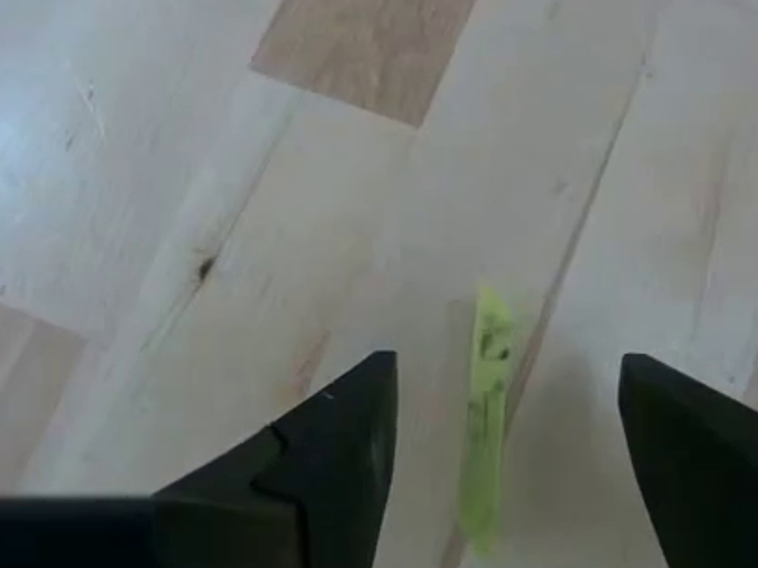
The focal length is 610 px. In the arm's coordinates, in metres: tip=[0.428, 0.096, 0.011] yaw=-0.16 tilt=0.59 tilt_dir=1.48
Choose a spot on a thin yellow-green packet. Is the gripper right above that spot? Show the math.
Thin yellow-green packet: pixel (492, 356)
Where the gripper would land: (507, 384)
Offset right in the image ≈ -0.003 m
Offset up in the image ≈ 0.006 m
Image right, in the arm's axes = (cos(yaw), sin(yaw)) = (cos(-0.16), sin(-0.16)) = (0.987, -0.159)
Image up, in the arm's axes = (-sin(yaw), cos(yaw)) = (0.159, 0.987)
Move = offset right × image right + offset up × image up = -0.003 × (0.987, -0.159) + 0.006 × (0.159, 0.987) = (-0.002, 0.006) m
New position = tip + move = (0.428, 0.096) + (-0.002, 0.006) = (0.426, 0.102) m
Length of the move = √((-0.002)² + 0.006²) = 0.006 m
Lined up (within 0.02 m)? 0.006 < 0.02, so yes
